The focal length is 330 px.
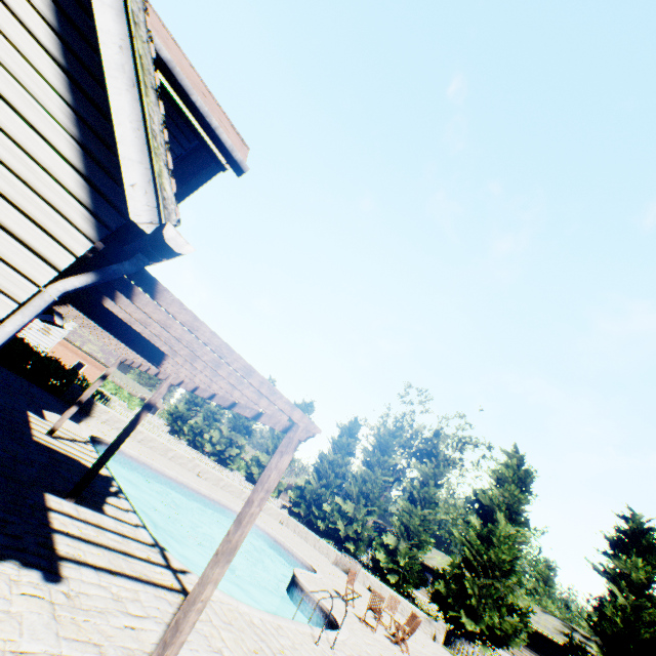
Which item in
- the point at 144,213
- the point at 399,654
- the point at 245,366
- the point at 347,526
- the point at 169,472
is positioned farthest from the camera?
the point at 347,526

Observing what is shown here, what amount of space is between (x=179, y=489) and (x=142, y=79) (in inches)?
791

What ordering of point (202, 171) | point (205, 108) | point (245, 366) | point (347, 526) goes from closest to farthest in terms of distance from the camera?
point (245, 366) → point (205, 108) → point (202, 171) → point (347, 526)

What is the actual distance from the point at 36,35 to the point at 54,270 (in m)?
1.67

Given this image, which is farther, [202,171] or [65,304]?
[65,304]

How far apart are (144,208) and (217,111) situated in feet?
13.3

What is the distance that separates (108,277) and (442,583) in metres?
26.3

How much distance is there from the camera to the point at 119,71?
2.37m

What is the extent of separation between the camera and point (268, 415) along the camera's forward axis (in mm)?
4992

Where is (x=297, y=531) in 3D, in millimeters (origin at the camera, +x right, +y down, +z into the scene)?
(-2531, 17030, 27453)

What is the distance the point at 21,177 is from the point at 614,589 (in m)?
29.1

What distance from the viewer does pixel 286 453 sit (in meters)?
4.25

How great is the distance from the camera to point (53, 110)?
95.9 inches

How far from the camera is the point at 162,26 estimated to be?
5.23 m

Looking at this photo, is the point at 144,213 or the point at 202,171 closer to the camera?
the point at 144,213

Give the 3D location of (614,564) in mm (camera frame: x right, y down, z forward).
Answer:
(17196, 14181, 19688)

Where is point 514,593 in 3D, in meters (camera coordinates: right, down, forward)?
(11.66, 16.67, 20.56)

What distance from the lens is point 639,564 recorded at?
61.2ft

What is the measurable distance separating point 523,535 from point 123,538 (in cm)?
2576

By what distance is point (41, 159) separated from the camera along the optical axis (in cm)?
240

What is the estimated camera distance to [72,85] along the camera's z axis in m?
2.50

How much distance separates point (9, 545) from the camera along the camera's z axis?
422cm
